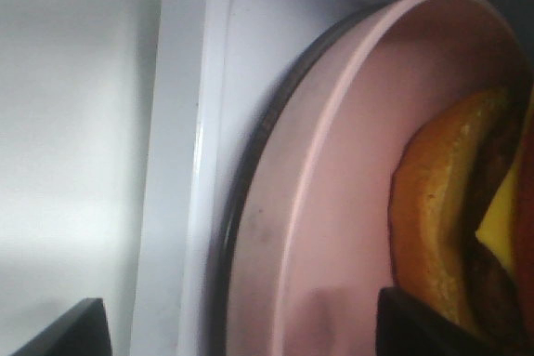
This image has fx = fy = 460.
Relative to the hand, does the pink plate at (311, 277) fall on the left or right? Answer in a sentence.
With respect to the fingers, the pink plate at (311, 277) is located on the right.
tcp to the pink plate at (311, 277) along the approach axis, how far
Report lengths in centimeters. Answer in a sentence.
Measured along the approach axis, the fingertips are short of the pink plate at (311, 277) by 3.6 centimeters.
